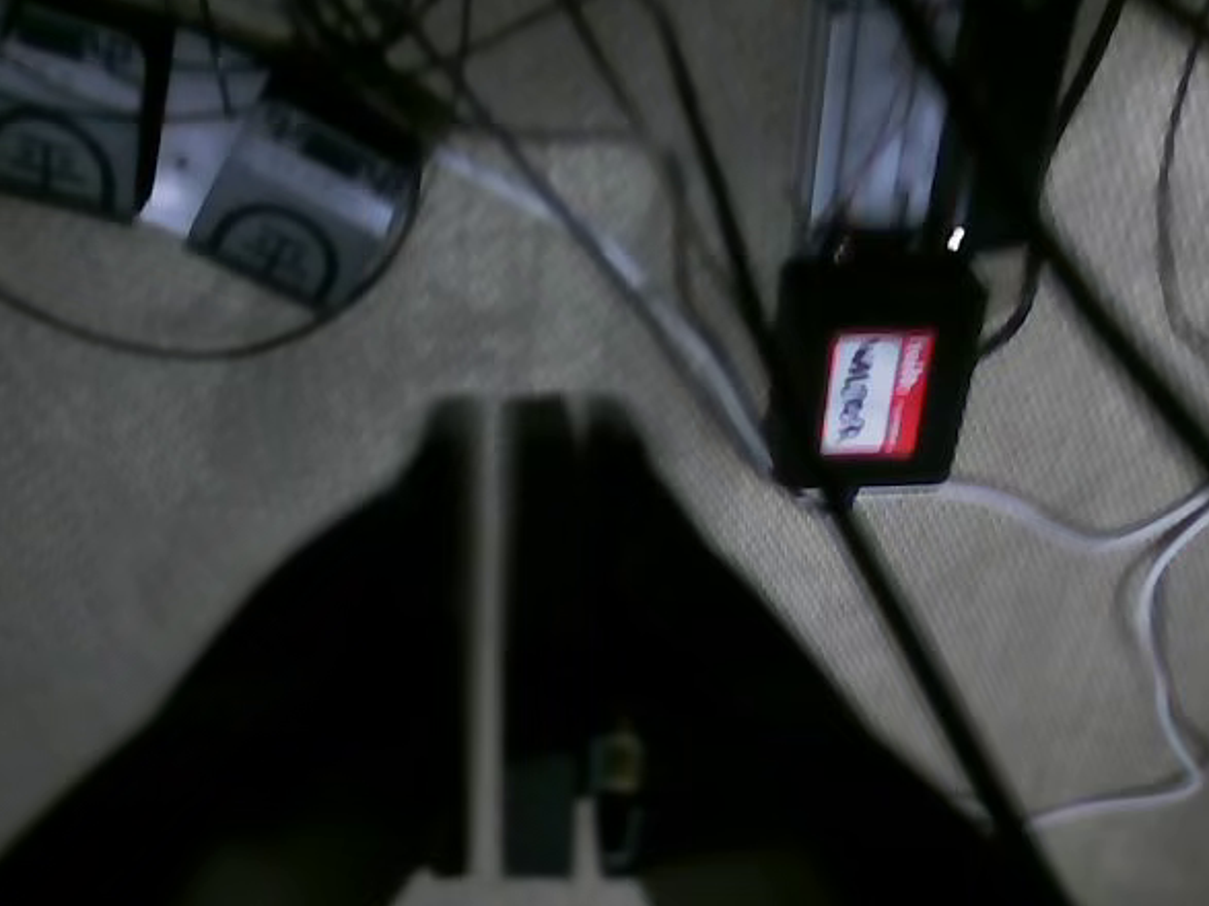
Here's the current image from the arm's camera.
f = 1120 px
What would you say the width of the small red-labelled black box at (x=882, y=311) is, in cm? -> 9.9 cm
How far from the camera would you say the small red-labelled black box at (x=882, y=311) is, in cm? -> 58.6 cm
